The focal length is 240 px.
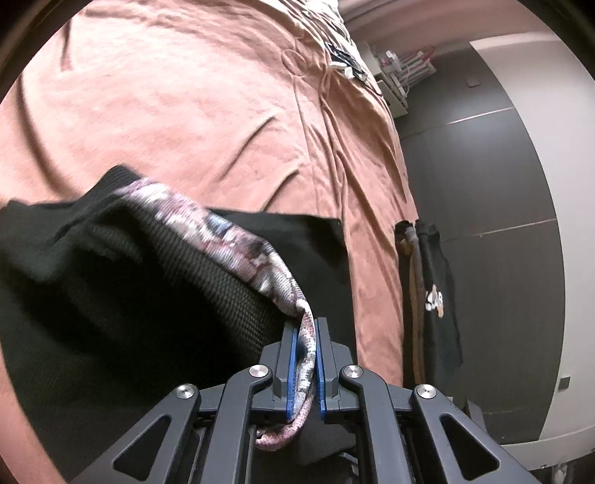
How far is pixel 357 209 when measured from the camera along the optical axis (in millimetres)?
344

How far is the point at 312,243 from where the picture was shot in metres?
0.223

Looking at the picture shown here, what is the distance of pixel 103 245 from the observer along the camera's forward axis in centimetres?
9.1

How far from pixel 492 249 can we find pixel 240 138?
1384 millimetres

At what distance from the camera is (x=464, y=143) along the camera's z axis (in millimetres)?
1080

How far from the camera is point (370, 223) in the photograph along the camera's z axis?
369 millimetres

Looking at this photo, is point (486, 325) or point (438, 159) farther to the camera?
point (438, 159)

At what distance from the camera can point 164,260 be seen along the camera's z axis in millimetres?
97

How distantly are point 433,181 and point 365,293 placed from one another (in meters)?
1.245

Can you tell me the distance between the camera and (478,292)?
104.1 cm

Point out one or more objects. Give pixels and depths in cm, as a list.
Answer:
- small black knit garment [178, 288]: 10.3 cm
- dark panelled wall [489, 167]: 99.3 cm

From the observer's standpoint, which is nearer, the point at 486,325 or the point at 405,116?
the point at 486,325

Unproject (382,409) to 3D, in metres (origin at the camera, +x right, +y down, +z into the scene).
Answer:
(0.025, 0.050, 0.055)

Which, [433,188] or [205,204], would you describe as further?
[433,188]

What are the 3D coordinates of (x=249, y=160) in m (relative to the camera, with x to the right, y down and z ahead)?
(-0.046, -0.078, 0.217)

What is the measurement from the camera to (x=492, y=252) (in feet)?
3.271

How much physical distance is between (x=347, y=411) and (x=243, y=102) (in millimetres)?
276

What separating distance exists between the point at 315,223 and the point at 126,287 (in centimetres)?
16.9
